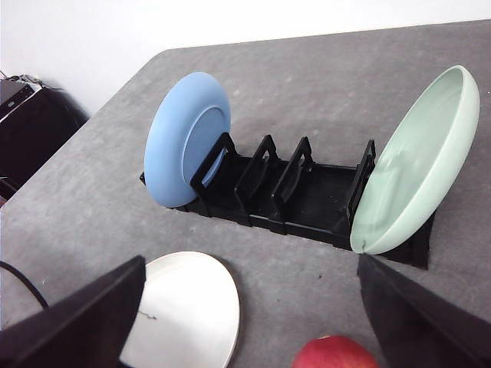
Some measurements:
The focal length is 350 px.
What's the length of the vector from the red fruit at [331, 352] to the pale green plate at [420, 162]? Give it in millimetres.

216 mm.

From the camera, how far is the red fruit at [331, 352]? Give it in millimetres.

288 mm.

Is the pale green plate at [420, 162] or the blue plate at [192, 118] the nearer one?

The pale green plate.

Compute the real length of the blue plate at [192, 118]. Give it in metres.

0.183 m.

